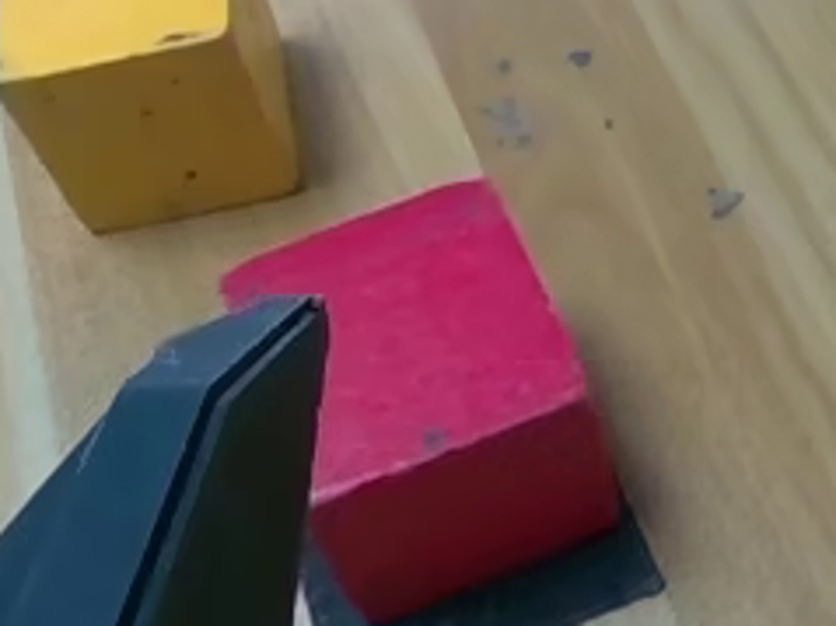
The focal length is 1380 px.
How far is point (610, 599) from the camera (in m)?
0.190
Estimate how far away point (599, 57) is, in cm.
24.8
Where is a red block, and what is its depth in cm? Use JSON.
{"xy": [463, 466], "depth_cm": 16.5}
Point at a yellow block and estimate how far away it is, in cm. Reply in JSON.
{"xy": [138, 47], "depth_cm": 20.3}
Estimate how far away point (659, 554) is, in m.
0.193
